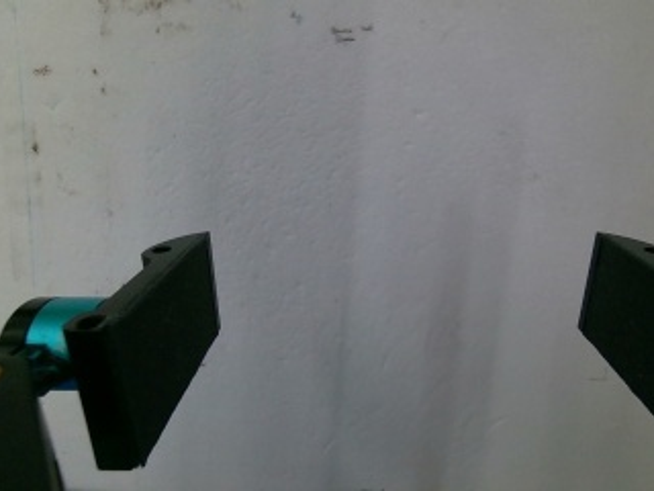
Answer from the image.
Query: What is the distance between the camera and point 219,342 in cm? A rough figure will do.
Result: 18cm
Query: Depth of point 88,201 minus depth of point 626,150 in cm? A rough figure will do.
Result: 3cm
Query: How far back from the lens is point 350,258 in cm? A rough figure will do.
Result: 17cm
Query: Depth reading at point 229,211 in cm? A rough figure will do.
Result: 18cm
